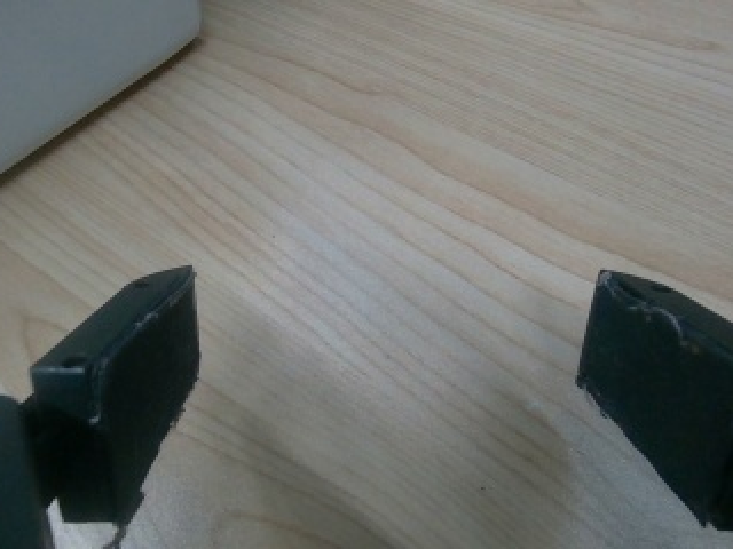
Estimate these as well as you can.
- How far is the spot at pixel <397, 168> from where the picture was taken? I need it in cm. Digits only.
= 15.6
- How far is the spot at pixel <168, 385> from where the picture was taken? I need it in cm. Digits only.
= 8.0
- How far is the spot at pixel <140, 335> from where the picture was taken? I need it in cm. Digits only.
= 7.0
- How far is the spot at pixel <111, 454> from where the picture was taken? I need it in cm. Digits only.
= 6.3
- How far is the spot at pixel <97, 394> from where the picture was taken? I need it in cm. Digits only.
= 6.0
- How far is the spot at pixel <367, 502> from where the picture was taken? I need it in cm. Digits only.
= 10.3
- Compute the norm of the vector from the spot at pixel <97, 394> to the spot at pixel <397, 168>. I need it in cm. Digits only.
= 11.6
